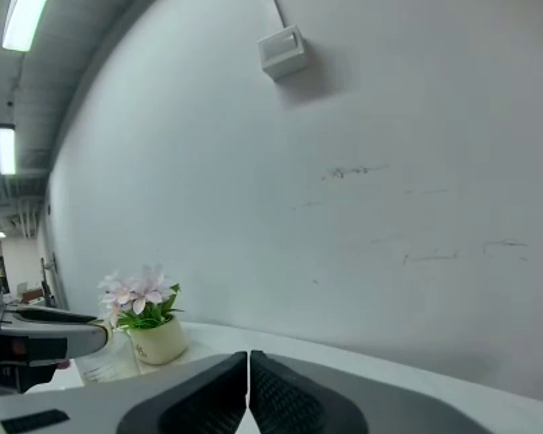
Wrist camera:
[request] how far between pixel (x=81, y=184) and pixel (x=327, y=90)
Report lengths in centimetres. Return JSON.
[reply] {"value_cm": 147.9}
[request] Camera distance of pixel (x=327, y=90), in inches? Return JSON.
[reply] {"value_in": 13.3}
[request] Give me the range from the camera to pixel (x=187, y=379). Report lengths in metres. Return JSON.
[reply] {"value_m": 0.062}
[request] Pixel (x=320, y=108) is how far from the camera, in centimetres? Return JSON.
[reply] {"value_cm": 34.5}
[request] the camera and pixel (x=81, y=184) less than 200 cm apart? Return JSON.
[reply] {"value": true}
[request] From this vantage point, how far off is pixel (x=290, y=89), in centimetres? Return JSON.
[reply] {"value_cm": 36.9}
